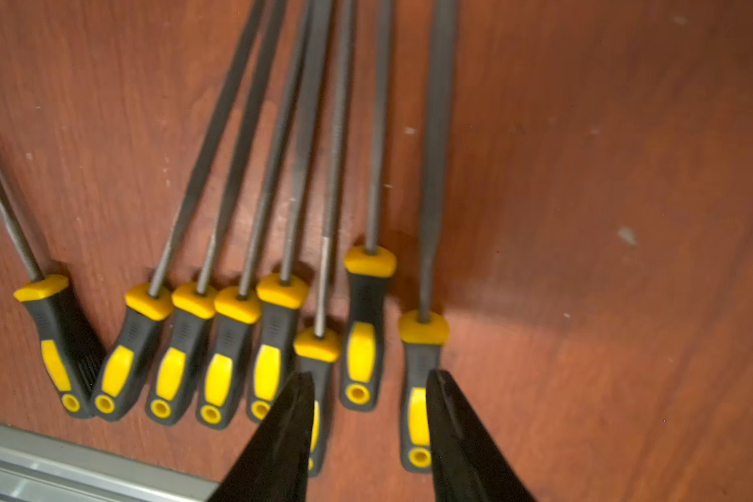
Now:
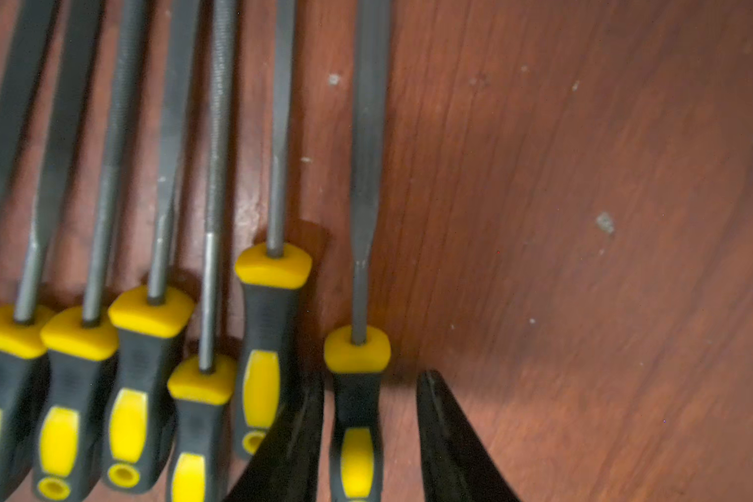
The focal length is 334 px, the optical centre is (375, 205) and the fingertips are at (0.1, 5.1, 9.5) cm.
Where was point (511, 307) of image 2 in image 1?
[549, 302]
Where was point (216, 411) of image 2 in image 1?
[327, 366]
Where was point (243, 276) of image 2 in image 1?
[348, 266]
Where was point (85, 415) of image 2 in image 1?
[236, 362]
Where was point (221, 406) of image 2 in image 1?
[331, 363]
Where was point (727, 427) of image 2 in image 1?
out of view
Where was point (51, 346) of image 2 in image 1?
[219, 310]
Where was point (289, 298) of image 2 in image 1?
[382, 284]
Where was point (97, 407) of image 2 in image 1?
[244, 356]
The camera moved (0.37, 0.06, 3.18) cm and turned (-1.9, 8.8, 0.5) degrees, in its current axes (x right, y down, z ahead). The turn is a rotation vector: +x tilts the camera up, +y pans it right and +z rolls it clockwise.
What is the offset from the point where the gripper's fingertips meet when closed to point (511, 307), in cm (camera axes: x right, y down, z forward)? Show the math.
In image 1: (549, 302)
Lens distortion: small
With the camera's turn undone = (549, 302) rotated by (1.9, -8.8, -0.5) degrees = (488, 283)
Disparity in y = 283 - 307 = -24 px
Pixels from centre = 283 - 205 = 78 px
Depth = (focal length × move down - pixels from centre × move ahead) / disparity = (334 × 0.06 - 78 × 3.18) / (-24) = (20.04 - 248.04) / (-24) = -228 / (-24) = 9.5 cm
Right of the camera ≈ 3.9 cm
Down from the camera ≈ 2.7 cm
From the fingertips = (right, down, depth) - fingertips = (3.9, 2.7, 9.5) - (0.1, 5.1, 9.5) = (3.8, -2.4, 0.0) cm
Would closing now pinch that exact spot? no
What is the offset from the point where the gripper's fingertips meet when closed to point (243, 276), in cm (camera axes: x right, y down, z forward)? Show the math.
In image 1: (348, 266)
Lens distortion: small
With the camera's turn undone = (348, 266) rotated by (1.9, -8.8, -0.5) degrees = (296, 256)
Disparity in x = 296 - 243 = 53 px
Pixels from centre = 296 - 375 = -79 px
Depth = (focal length × move right - pixels from centre × move ahead) / disparity = (334 × 0.37 - (-79) × 3.18) / 53 = (123.58 - (-251.22)) / 53 = 374.8 / 53 = 7.1 cm
Right of the camera = (x - centre x) × depth / focal length = (243 - 375) × 7.1 / 334 = -2.8 cm
Down from the camera = (y - centre y) × depth / focal length = (276 - 205) × 7.1 / 334 = 1.5 cm
From the fingertips = (right, down, depth) - fingertips = (-2.8, 1.5, 7.1) - (0.1, 5.1, 9.5) = (-2.9, -3.6, -2.4) cm
Would closing now pinch that exact spot? no
